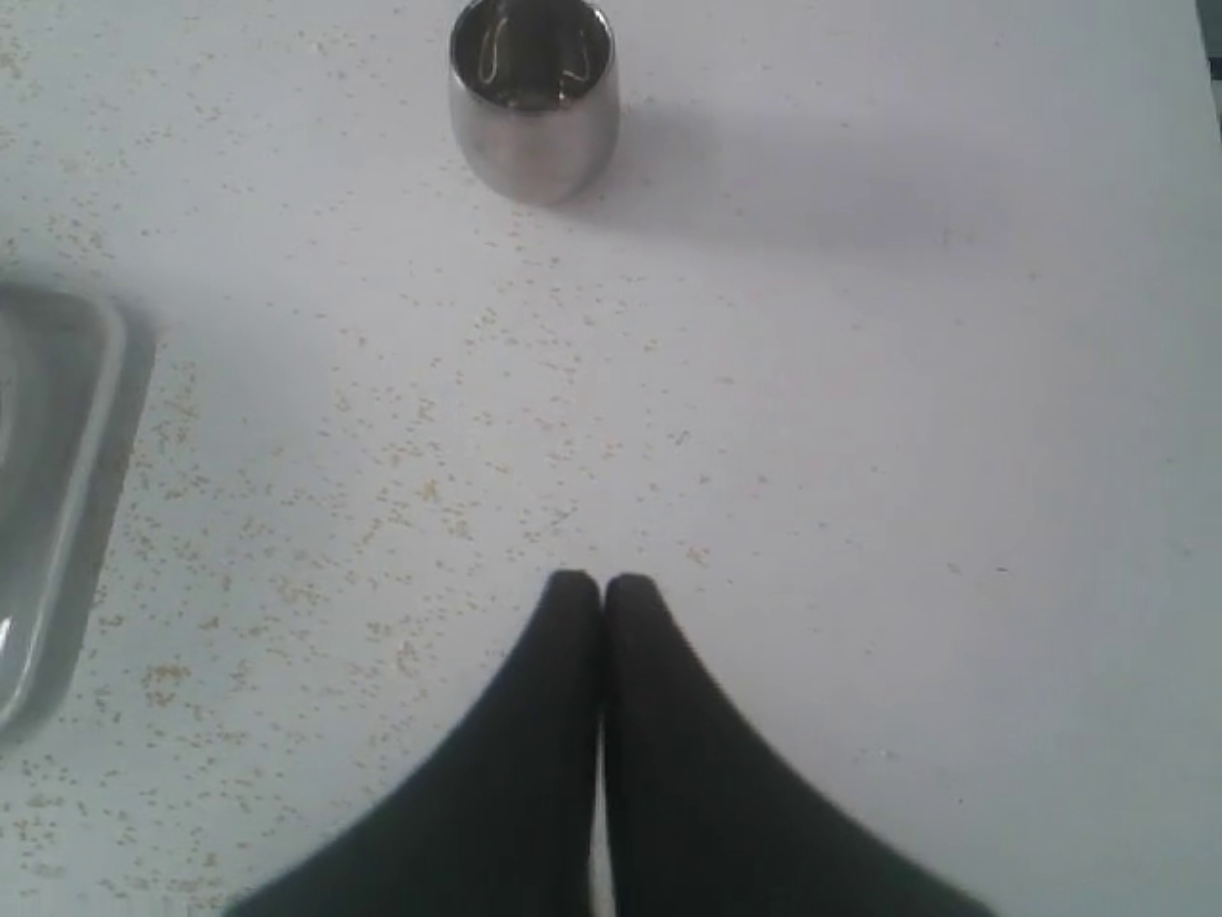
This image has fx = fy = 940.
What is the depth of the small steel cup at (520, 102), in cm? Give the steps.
Real span ≈ 7.7 cm
Edge pixels: (449, 102), (619, 102)
Span in the image = 619 - 449 = 170 px
Distance = focal length · real span / span in the image = 940 · 7.7 / 170 = 42.6 cm
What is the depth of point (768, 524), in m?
0.42
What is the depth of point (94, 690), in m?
0.38
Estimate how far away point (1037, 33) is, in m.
0.52
